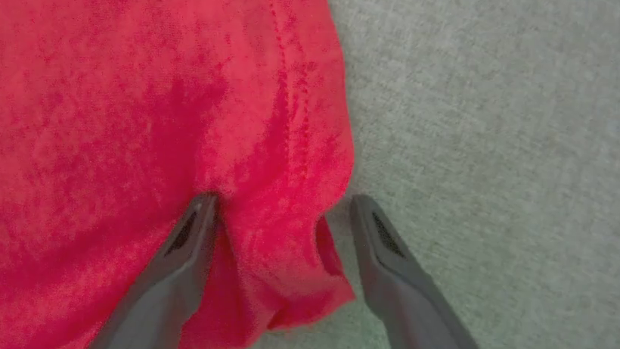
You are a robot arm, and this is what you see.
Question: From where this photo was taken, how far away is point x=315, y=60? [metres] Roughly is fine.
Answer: 0.10 metres.

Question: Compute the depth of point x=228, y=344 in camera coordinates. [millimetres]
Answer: 98 millimetres.

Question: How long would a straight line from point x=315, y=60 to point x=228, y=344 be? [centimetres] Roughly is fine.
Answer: 8 centimetres.

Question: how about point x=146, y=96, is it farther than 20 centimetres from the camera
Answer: No.

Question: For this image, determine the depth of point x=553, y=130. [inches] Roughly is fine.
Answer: 5 inches.

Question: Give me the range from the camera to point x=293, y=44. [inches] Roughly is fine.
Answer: 4 inches.

